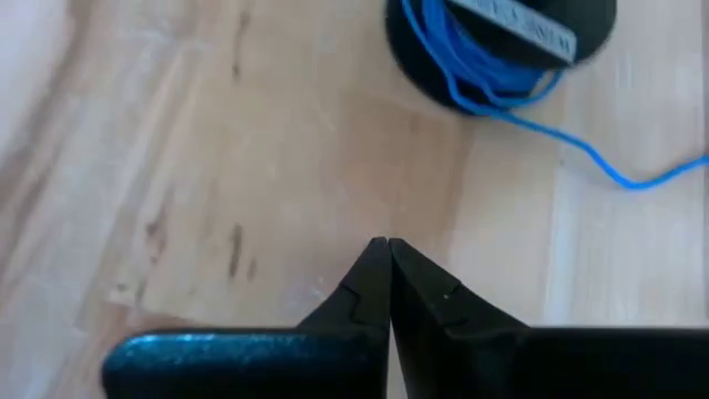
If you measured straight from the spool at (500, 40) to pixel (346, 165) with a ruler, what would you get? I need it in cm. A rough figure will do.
6 cm

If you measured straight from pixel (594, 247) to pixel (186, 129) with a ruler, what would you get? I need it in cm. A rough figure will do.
15 cm

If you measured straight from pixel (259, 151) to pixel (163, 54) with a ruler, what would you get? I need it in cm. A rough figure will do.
4 cm

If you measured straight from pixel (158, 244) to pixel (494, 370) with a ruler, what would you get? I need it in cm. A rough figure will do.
9 cm

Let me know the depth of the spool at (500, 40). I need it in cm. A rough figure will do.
10 cm

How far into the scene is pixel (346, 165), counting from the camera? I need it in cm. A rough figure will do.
12 cm

